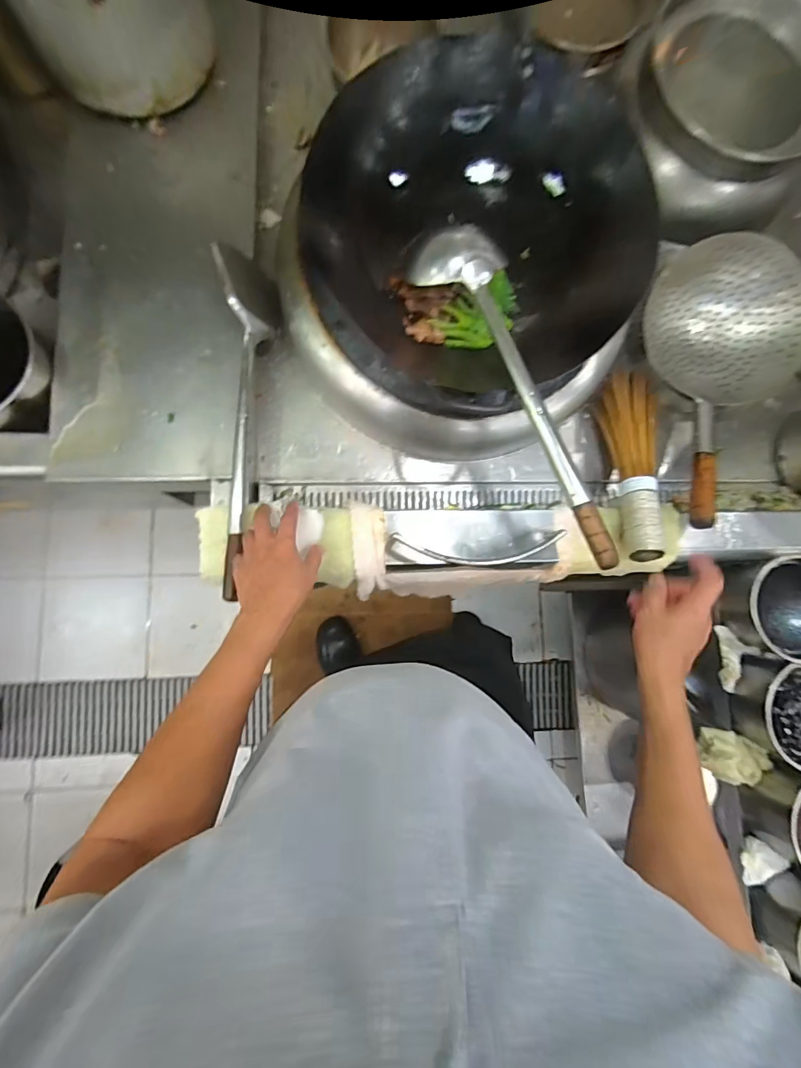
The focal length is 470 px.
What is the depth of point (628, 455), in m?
0.666
